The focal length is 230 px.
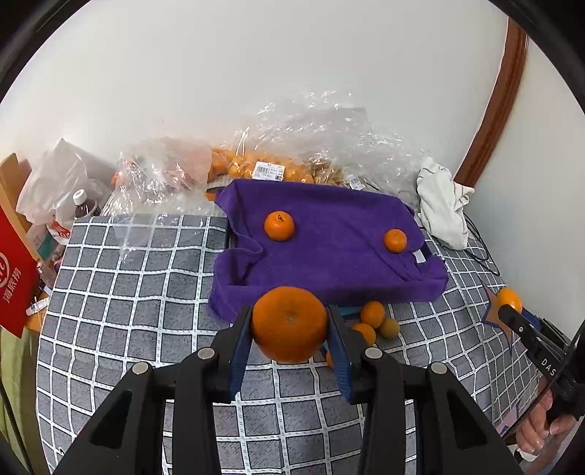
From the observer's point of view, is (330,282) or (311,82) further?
(311,82)

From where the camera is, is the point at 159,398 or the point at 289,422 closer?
the point at 159,398

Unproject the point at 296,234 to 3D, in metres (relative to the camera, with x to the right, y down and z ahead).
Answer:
(0.012, -0.029, 0.340)

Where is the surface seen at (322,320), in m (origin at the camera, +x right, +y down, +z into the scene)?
(0.017, 0.032, 0.105)

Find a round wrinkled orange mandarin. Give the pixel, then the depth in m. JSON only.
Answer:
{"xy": [289, 323], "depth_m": 0.100}

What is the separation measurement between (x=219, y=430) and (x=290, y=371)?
9.8 centimetres

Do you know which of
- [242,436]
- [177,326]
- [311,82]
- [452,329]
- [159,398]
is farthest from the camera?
[311,82]

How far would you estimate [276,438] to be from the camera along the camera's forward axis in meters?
0.162

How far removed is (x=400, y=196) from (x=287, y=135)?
297 millimetres

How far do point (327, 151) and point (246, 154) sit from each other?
0.170 metres

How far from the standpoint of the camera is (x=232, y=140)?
40.6cm

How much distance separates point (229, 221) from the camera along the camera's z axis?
0.293m

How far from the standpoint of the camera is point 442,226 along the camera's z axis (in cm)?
38.3

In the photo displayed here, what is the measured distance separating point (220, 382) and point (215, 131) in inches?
18.92

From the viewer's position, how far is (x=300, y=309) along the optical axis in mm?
105

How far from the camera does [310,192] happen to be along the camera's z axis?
14.97 inches

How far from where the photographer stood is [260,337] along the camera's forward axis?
10.1cm

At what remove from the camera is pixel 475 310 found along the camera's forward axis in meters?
0.299
